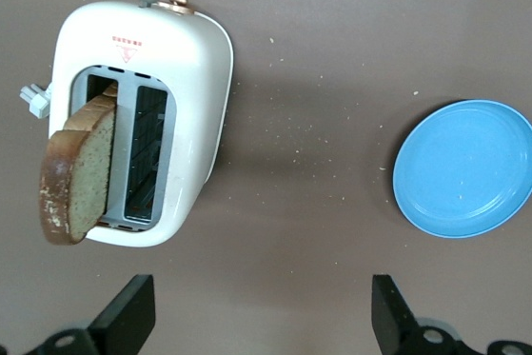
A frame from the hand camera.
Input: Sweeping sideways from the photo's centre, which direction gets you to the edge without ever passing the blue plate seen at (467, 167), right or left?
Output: left
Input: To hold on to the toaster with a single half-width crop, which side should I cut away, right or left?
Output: right
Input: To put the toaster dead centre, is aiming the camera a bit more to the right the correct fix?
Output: no
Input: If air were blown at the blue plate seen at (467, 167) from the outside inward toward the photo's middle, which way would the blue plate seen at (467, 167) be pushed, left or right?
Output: left
